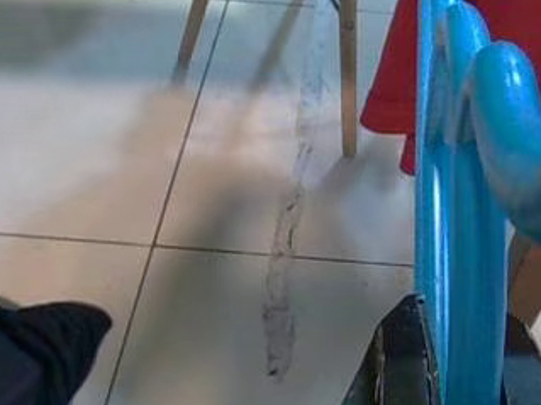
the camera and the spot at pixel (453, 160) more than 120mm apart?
no
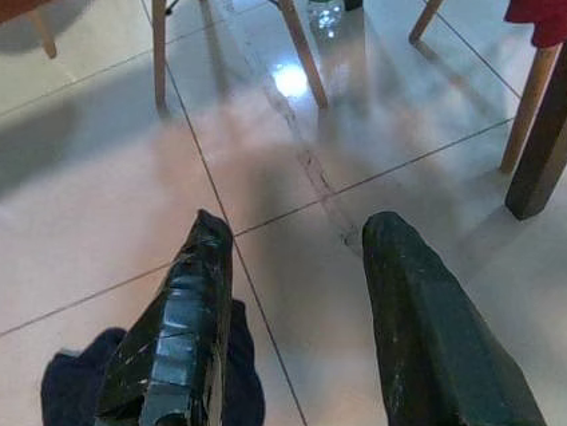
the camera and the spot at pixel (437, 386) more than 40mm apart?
yes
